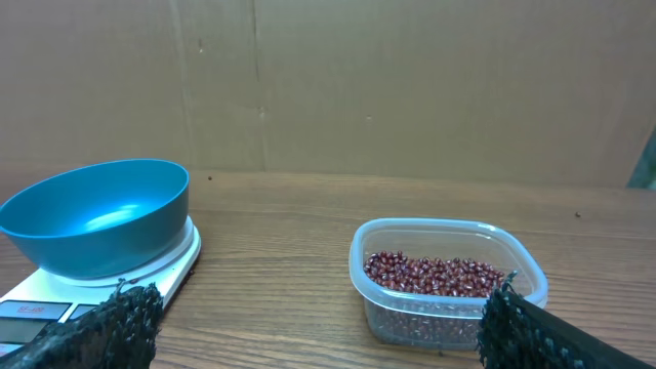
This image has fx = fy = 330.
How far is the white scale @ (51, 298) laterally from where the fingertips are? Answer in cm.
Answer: Left 26.0 centimetres.
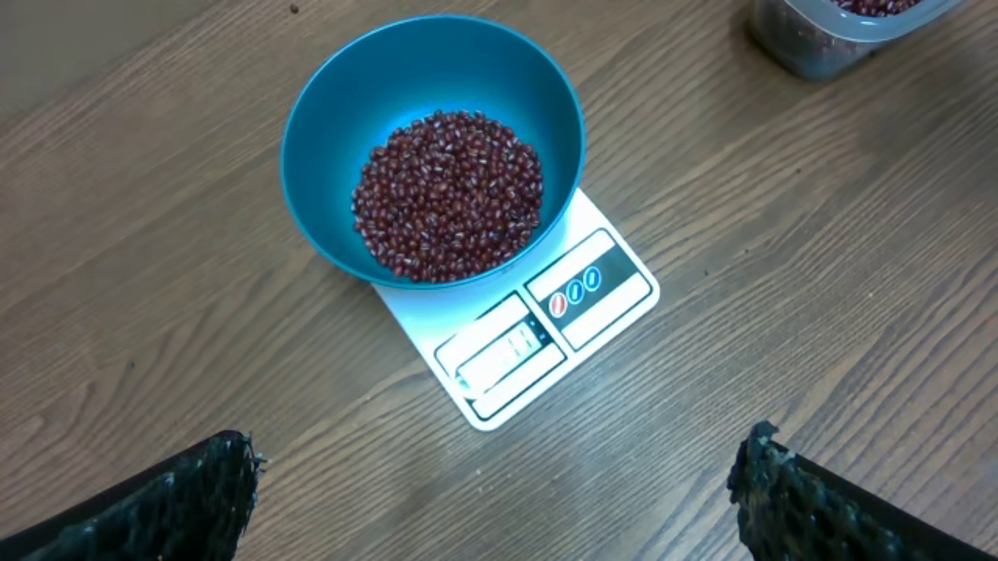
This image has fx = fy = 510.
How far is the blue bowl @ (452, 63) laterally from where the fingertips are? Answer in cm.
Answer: Left 3.1 centimetres.
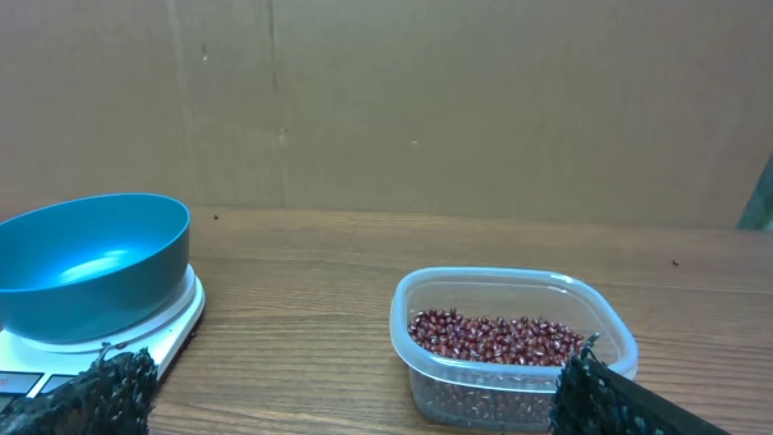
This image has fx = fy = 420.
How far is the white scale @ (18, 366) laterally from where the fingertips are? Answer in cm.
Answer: Left 26.1 centimetres.
